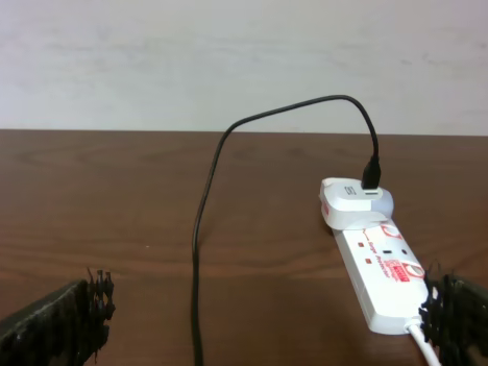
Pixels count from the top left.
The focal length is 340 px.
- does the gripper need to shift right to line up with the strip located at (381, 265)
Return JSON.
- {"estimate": true}
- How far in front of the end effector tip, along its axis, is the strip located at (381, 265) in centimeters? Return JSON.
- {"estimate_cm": 17.2}
